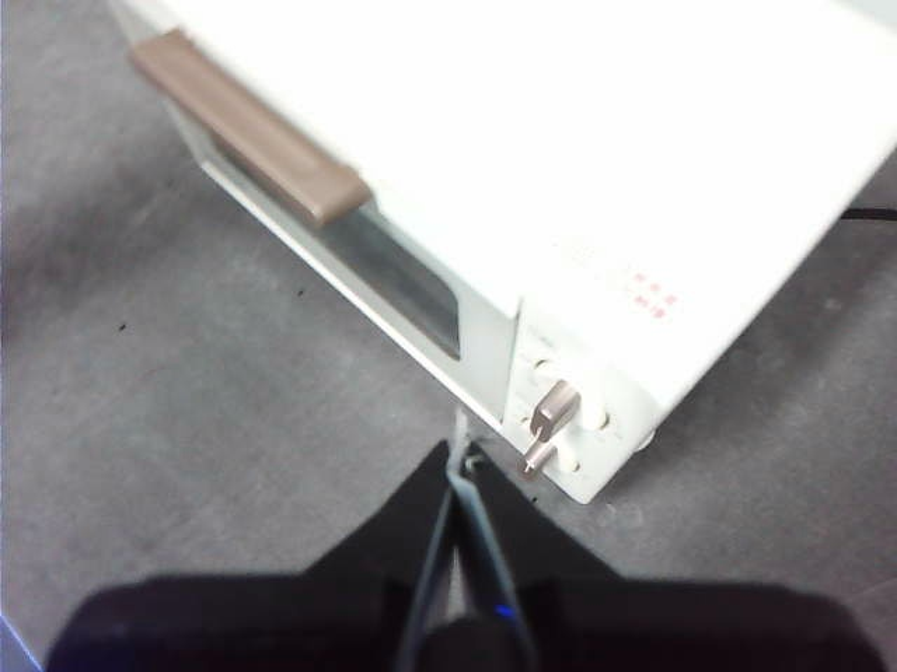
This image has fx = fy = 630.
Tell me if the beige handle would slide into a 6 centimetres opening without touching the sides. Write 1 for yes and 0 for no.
1
